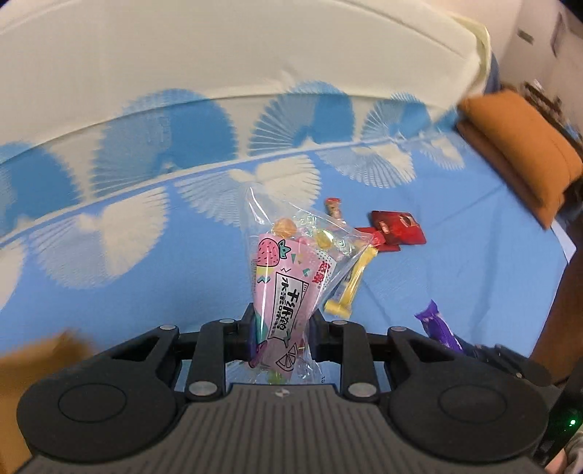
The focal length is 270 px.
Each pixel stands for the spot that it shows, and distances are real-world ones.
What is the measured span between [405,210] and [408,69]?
396mm

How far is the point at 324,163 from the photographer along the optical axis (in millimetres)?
550

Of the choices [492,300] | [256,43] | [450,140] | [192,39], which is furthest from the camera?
[450,140]

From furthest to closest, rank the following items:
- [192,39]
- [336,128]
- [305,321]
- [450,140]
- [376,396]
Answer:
[450,140] > [336,128] > [192,39] > [305,321] > [376,396]

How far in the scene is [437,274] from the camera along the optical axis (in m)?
0.429

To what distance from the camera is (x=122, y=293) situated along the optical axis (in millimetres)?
326

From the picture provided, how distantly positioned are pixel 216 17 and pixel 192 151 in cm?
23.8

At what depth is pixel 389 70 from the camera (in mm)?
523

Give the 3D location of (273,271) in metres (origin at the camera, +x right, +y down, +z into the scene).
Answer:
(-0.006, 0.014, 0.137)

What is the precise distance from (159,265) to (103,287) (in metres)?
0.093

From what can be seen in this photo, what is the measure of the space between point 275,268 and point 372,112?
60.2 centimetres

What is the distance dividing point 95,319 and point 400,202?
0.579 metres

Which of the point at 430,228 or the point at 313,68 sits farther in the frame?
the point at 430,228

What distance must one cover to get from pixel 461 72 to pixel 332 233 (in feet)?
3.131

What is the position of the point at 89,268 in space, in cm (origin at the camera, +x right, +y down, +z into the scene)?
(-29.7, 3.8, 33.3)

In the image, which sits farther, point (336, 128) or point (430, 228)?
point (336, 128)

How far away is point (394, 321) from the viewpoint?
365mm

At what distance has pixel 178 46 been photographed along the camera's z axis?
30.4 centimetres

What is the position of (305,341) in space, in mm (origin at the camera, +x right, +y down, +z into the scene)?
(11, 50, 135)

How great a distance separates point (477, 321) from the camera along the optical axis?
377 millimetres

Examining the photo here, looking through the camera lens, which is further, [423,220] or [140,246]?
[423,220]

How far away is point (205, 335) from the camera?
3.53 inches

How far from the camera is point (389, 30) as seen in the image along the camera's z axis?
446 millimetres
